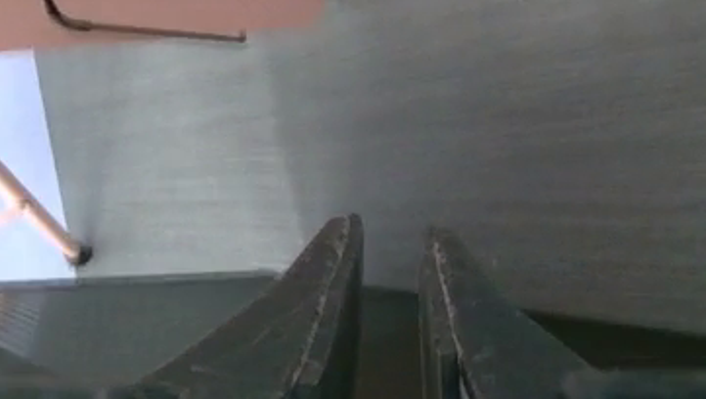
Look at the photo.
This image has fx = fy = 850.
### Depth estimate for pixel (360, 145), please.
Depth: 44.5cm.

### What is the distance between the camera and pixel (247, 257)?
55.6cm from the camera.

### What's farther from the viewpoint: pixel (362, 96) or pixel (595, 67)?
It would be pixel (362, 96).

